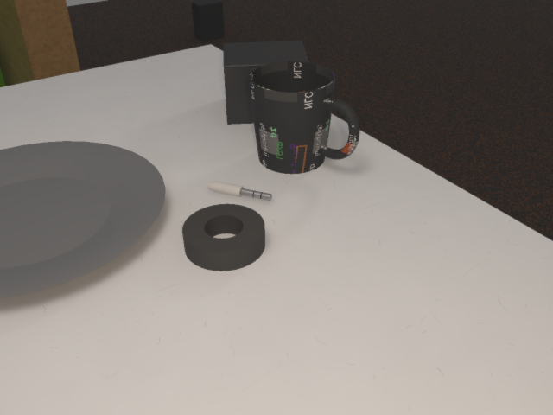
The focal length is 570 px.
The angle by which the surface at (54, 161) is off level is 15 degrees.
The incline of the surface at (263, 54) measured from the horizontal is 0 degrees.
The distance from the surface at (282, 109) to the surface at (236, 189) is 9cm.
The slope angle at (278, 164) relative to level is 84 degrees.
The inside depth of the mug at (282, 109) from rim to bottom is 9cm.
